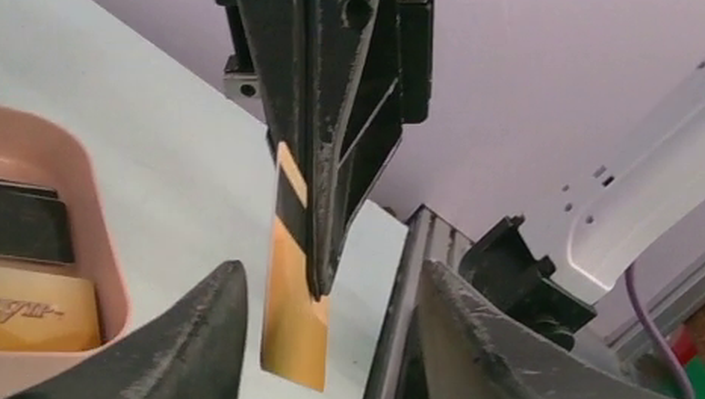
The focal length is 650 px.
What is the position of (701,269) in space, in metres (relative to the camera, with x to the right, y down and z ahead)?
(0.395, 0.080, 0.741)

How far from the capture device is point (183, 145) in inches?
22.88

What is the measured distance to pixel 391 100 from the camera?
0.232 meters

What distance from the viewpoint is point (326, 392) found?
444mm

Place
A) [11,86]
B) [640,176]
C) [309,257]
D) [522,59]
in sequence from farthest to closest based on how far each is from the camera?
[522,59]
[11,86]
[640,176]
[309,257]

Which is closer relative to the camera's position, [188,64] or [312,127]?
[312,127]

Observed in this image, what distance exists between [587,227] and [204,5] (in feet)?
1.683

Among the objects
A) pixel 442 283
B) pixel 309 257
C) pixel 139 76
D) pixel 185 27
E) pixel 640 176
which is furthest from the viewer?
pixel 185 27

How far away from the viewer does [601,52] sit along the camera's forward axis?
68.9 cm

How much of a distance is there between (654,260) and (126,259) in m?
0.605

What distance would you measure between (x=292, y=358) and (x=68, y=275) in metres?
0.245

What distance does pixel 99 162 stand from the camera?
0.490 metres

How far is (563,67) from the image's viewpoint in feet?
2.302

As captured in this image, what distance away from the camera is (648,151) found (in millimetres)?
397

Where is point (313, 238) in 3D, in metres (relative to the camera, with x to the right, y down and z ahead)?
(-0.011, 0.011, 0.185)

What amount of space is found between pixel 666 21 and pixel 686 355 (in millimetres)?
376

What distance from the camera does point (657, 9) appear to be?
26.14 inches

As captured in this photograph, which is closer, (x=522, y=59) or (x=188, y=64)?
(x=522, y=59)

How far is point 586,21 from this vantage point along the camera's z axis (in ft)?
2.229

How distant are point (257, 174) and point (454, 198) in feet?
0.884

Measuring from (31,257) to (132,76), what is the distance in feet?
0.990

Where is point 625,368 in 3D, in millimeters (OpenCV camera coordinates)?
(322, 199, 772)

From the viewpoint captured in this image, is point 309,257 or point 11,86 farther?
point 11,86
